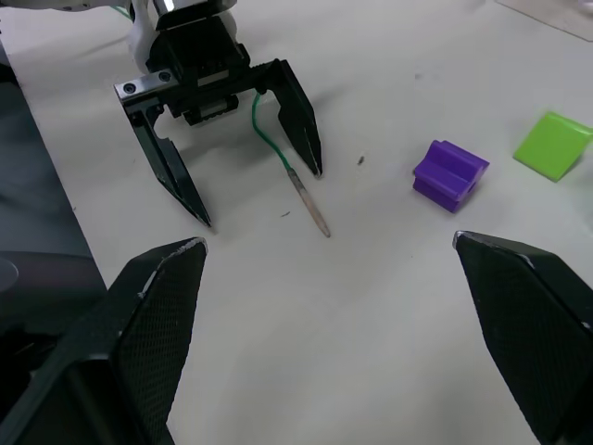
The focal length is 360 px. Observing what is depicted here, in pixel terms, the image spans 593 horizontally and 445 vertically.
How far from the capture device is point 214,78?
0.666 ft

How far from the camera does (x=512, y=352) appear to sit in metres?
0.08

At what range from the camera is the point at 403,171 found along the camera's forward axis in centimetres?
22.9

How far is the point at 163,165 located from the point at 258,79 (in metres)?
0.09

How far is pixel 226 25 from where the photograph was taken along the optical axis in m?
0.21

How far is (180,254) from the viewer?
8.3cm

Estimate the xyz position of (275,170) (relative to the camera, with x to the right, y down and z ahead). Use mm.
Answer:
(-13, -32, 235)

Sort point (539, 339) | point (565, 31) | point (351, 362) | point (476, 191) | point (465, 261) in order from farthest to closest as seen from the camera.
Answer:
point (565, 31)
point (476, 191)
point (351, 362)
point (465, 261)
point (539, 339)

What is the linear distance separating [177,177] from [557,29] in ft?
1.18

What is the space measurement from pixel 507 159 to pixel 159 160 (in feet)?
0.70

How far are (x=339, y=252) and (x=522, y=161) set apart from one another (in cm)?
13.7

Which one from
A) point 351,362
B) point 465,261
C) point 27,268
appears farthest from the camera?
point 27,268

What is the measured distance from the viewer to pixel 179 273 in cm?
8.1

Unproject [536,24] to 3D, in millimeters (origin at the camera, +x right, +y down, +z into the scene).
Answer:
(218, -178, 325)

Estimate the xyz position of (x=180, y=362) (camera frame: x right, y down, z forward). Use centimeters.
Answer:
(-2.6, 3.2, 8.1)

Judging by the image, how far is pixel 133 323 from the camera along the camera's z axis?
0.06 meters

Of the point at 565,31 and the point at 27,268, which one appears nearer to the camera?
the point at 565,31

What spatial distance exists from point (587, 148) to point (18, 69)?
0.46 m

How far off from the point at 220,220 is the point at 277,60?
0.11 m

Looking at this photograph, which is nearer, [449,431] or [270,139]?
[449,431]

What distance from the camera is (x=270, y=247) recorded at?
7.93 inches

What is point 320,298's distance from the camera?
0.598 feet
